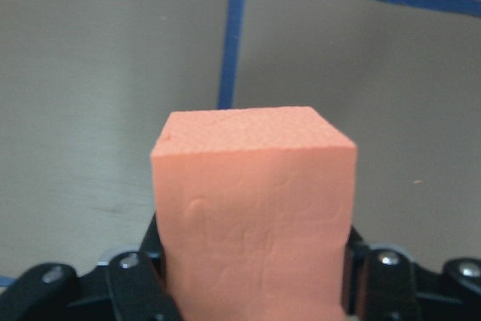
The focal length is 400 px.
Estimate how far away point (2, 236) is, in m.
0.28
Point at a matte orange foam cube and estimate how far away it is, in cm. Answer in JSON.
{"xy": [254, 184], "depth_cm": 12.2}
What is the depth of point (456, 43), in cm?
23.7
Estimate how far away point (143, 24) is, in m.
0.24
